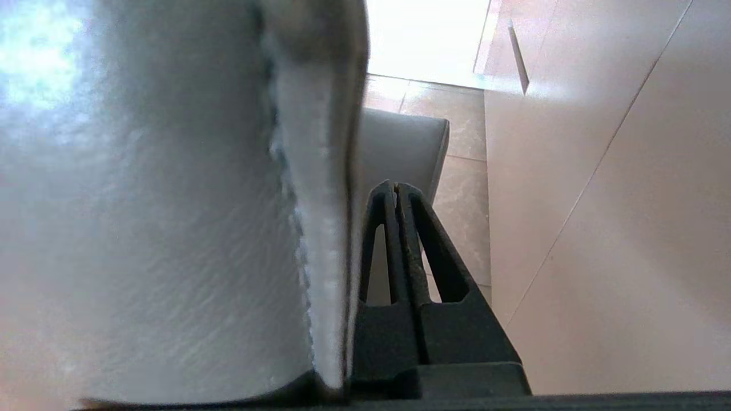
Quick check: how far is the point at <396, 90> from the point at <706, 375>, in centimeters? Format: JSON
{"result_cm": 159}
i need the depth for the point at <471, 208>
Measure in centimeters. Format: JSON
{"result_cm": 118}
Can you tell me whether the point at <468, 45> or the point at <559, 387> is closer to the camera? Format: JSON
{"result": "point at <559, 387>"}
Camera distance of the point at <393, 41>, in centimeters? Format: JSON
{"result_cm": 181}
Estimate how far from the lens the point at <706, 375> is. Measure in centimeters. Format: JSON
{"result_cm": 24}
Find the distance between the point at <393, 41> and the point at <559, 387>. Measure in centimeters. Format: JSON
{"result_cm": 172}
The point at <456, 71> — depth, in centimeters? Format: JSON
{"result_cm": 183}
What's the range from the camera to the point at <396, 90>, in centimeters? Format: JSON
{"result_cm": 168}
